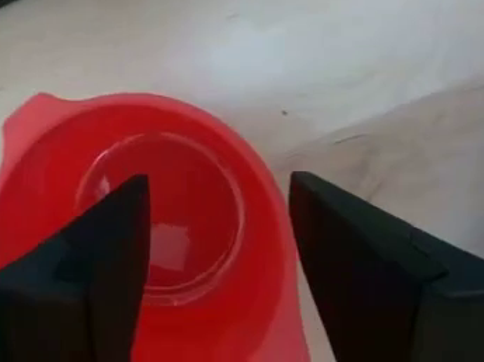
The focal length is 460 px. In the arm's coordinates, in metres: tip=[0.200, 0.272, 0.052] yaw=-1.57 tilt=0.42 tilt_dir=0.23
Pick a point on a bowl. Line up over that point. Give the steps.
Bowl: pixel (166, 213)
Where the gripper would land: (220, 176)
Gap right in the picture ~ -0.020 m
Gap up in the picture ~ -0.014 m
Picture right, in the arm's axes = (cos(yaw), sin(yaw)) = (cos(-1.57), sin(-1.57)) = (0.001, -1.000)
Picture up, in the arm's axes = (-sin(yaw), cos(yaw)) = (1.000, 0.001)
Move = gap right * picture right + gap up * picture up = -0.020 * (0.001, -1.000) + (-0.014) * (1.000, 0.001) = (-0.014, 0.020) m
Target = tip + move = (0.200, 0.272) + (-0.014, 0.020) = (0.186, 0.292) m
Distance to move = sqrt((-0.014)**2 + 0.020**2) = 0.024 m
Lined up before the move (within 0.02 m)? 0.024 >= 0.02, so no
